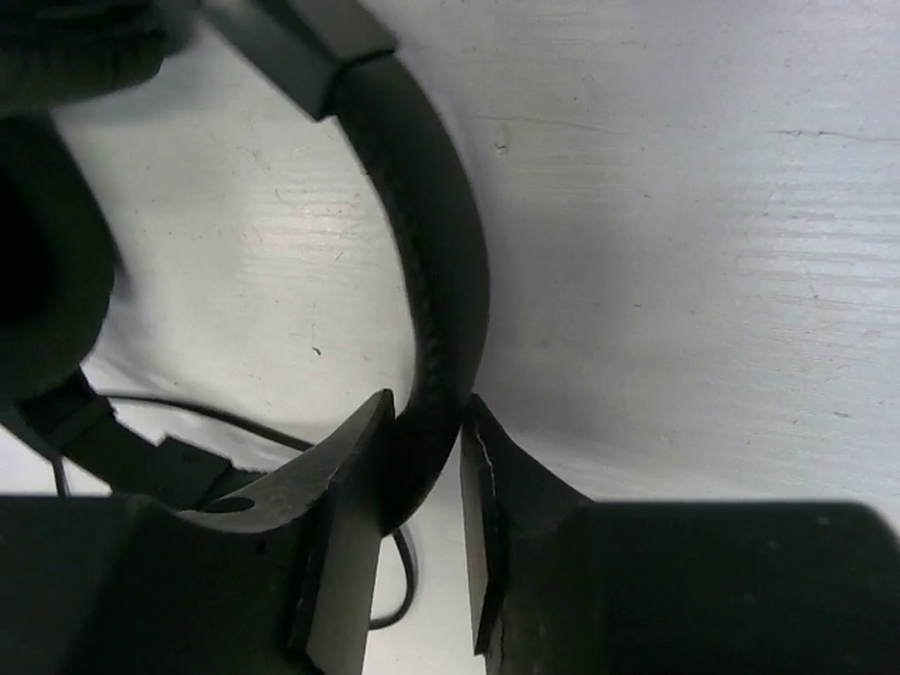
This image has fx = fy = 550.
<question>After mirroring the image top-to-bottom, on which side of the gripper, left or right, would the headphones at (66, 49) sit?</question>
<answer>Left.</answer>
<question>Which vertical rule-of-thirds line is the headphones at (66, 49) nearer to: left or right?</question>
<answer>Left.</answer>
